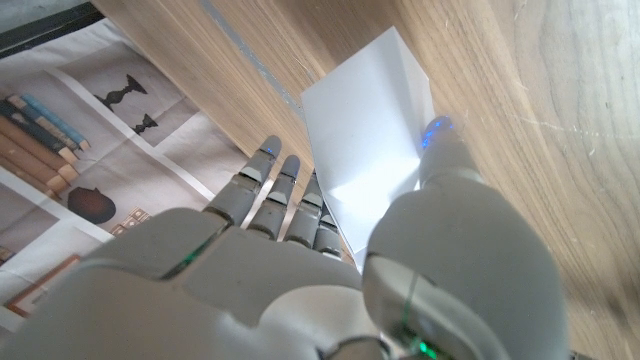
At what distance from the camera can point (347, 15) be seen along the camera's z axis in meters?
0.244

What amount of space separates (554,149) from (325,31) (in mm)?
281

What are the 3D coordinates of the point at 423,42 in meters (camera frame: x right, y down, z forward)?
(0.102, -0.137, 0.229)

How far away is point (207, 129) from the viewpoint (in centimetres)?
54.9

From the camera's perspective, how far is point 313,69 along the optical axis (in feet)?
1.016

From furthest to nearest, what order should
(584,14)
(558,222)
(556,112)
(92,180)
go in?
1. (92,180)
2. (558,222)
3. (556,112)
4. (584,14)

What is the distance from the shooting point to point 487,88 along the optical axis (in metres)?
0.230

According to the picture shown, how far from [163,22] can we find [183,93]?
0.161 metres

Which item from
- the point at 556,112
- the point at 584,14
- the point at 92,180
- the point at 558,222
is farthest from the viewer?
the point at 92,180

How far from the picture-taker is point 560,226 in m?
0.299

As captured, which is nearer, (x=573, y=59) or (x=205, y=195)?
(x=573, y=59)

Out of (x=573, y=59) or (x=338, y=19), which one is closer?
(x=573, y=59)

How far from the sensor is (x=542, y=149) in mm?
245

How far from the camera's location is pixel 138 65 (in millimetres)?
484

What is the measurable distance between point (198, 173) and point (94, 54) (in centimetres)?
28.5

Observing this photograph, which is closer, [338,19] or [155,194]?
[338,19]

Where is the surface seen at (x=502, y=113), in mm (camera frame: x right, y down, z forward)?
(191, -74, 239)

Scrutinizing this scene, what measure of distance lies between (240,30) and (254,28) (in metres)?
0.028

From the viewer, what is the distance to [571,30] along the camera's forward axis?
17.8cm

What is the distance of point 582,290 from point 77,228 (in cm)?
85.6

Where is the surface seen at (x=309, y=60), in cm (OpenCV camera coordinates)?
(-1.9, -16.0, 30.3)

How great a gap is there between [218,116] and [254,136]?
3.80 inches

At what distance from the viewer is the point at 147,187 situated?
46.1cm
